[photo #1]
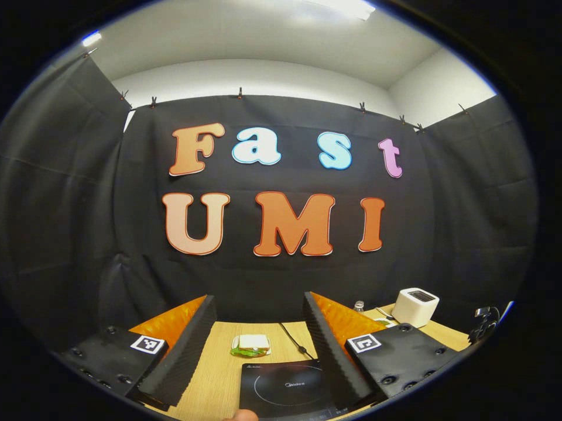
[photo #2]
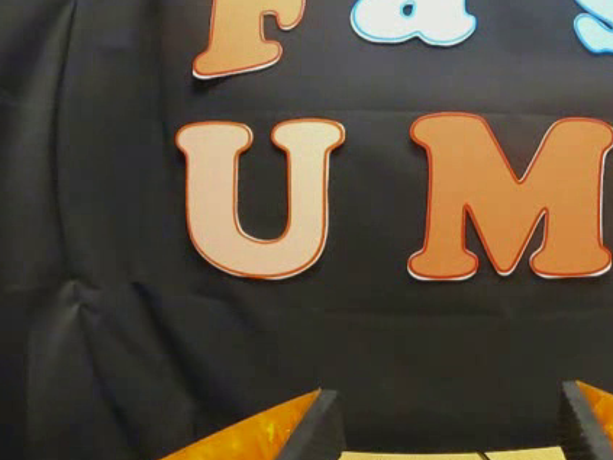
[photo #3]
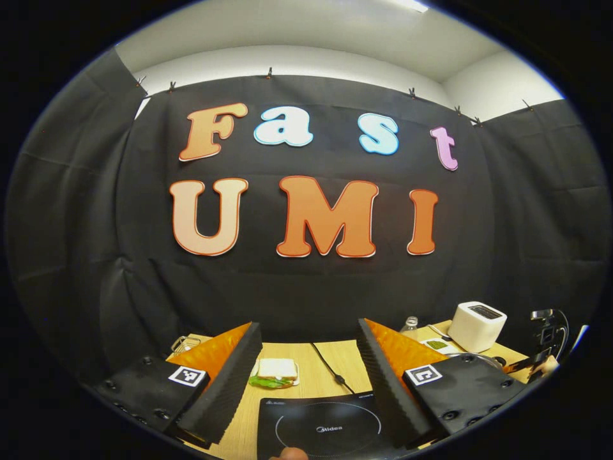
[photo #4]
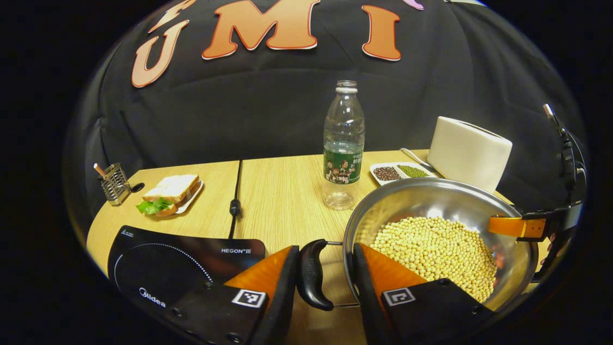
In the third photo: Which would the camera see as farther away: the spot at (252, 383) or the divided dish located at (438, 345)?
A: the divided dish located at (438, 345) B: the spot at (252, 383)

A

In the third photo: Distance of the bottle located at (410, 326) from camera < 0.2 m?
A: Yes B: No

B

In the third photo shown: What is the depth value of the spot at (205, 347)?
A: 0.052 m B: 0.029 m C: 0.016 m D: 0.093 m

D

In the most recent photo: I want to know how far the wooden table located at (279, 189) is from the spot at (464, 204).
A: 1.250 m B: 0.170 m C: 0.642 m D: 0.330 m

D

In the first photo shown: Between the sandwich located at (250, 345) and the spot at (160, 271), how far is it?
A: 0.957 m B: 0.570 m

B

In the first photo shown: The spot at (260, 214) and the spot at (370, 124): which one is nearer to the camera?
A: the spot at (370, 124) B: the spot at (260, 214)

B

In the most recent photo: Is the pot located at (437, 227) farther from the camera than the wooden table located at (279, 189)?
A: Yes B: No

B

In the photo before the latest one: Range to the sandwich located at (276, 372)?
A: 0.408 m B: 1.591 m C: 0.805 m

A

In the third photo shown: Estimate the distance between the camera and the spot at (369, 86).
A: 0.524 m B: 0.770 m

B

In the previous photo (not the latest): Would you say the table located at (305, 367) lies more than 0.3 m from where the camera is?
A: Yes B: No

A

